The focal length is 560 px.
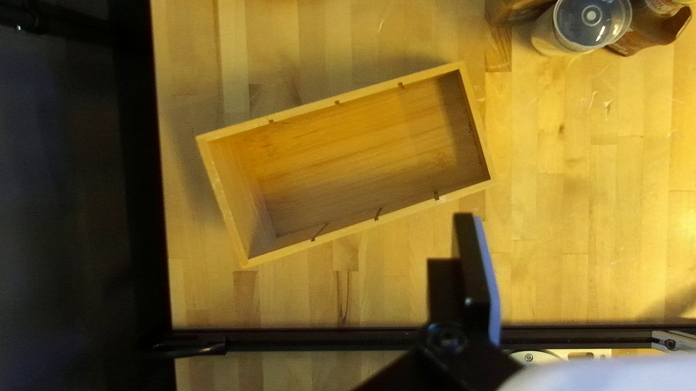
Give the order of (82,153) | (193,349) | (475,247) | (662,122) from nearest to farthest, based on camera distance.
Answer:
(475,247) < (662,122) < (193,349) < (82,153)

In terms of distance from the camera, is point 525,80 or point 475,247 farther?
point 525,80

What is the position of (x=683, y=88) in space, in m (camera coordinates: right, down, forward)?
(0.353, -0.113, 0.556)

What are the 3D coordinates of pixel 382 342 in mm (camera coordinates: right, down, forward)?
(39, 163, 618)

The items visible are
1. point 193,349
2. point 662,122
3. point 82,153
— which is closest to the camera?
point 662,122

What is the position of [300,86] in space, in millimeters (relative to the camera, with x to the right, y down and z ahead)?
(-50, -118, 610)

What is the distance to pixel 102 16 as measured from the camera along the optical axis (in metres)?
0.820

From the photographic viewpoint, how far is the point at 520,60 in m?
0.575

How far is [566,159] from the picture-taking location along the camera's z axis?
58.1 cm

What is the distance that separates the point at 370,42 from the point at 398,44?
1.16 inches

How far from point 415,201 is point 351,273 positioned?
0.129 m

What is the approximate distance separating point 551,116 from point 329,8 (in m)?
0.262

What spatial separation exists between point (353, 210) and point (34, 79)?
0.398 m

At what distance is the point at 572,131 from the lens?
1.893ft

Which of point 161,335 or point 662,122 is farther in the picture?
point 161,335

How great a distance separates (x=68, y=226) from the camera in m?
0.718

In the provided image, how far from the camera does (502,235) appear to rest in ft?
1.970

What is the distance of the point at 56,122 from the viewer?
70.6 cm

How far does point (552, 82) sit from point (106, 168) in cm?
59.0

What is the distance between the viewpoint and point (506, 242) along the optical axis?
60.1cm

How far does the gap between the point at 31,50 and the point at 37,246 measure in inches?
8.78

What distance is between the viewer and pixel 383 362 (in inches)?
25.12
